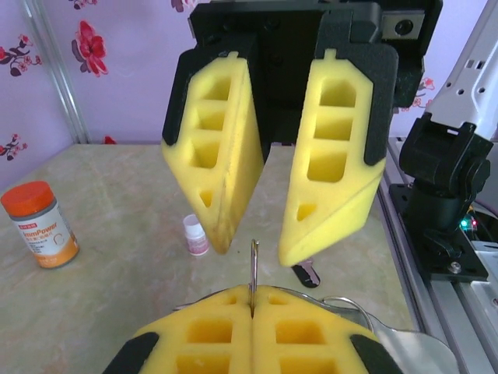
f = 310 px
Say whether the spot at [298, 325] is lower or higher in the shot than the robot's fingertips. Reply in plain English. In the shot, the spot at [298, 325] appears lower than the robot's fingertips.
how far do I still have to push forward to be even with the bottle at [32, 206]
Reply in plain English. In the pointing direction, the distance still to close between the jaws and the bottle at [32, 206] is 0.228 m.
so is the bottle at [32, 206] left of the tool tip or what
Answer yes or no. Yes.
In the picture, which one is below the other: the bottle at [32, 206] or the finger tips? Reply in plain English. In the picture, the finger tips are below the bottle at [32, 206].
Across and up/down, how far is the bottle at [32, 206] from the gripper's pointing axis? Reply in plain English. The sideways and vertical offset from the gripper's axis to the bottle at [32, 206] is 0.262 m left and 0.123 m down.
